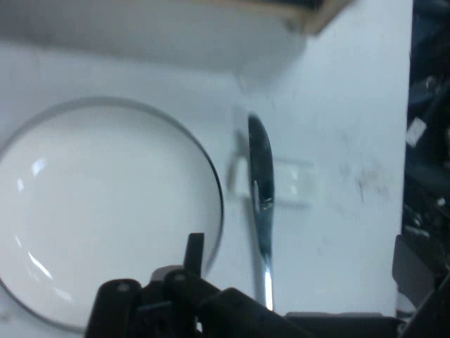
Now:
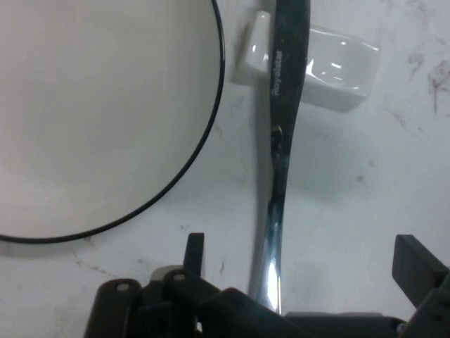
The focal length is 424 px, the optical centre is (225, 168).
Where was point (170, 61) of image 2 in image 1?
[186, 194]
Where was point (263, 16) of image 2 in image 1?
[242, 160]
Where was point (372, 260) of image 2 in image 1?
[335, 306]
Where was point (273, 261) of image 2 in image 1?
hidden
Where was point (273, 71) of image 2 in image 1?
[253, 194]
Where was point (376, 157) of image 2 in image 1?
[328, 237]
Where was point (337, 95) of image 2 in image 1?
[297, 202]
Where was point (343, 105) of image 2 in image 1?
[302, 207]
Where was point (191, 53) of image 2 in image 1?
[199, 188]
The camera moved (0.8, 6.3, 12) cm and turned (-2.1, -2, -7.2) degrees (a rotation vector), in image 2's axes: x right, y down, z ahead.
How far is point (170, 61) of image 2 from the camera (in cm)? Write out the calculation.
In image 1: (186, 194)
Lens distortion: small
Without the rotation = (186, 194) rotated by (2.1, 2, 7.2) degrees = (199, 174)
Disparity in y = 174 - 61 = 113 px
Pixels from centre = 174 - 168 = 6 px
Depth = (focal length × move down - pixels from centre × move ahead) / disparity = (424 × 6.3 - 6 × 12) / 113 = (2671.2 - 72) / 113 = 2599.2 / 113 = 23.0 cm
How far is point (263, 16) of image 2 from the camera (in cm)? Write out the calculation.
In image 1: (242, 160)
Lens distortion: small
Without the rotation = (242, 160) rotated by (2.1, 2, 7.2) degrees = (259, 148)
Disparity in y = 148 - 16 = 132 px
Pixels from centre = 148 - 168 = -20 px
Depth = (focal length × move down - pixels from centre × move ahead) / disparity = (424 × 6.3 - (-20) × 12) / 132 = (2671.2 - (-240)) / 132 = 2911.2 / 132 = 22.1 cm
